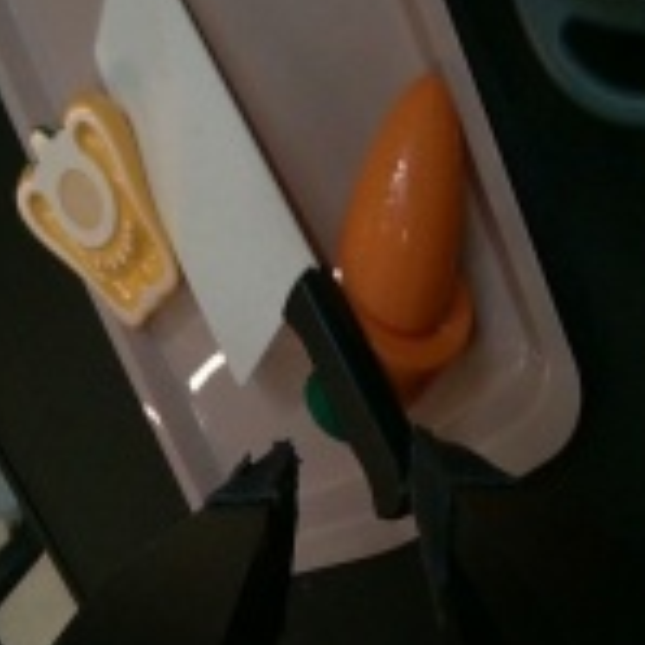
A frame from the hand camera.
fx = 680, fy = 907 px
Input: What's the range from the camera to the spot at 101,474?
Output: about 28.8 cm
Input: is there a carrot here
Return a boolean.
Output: true
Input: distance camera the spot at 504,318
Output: about 20.2 cm
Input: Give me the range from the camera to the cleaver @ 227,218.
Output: about 21.5 cm
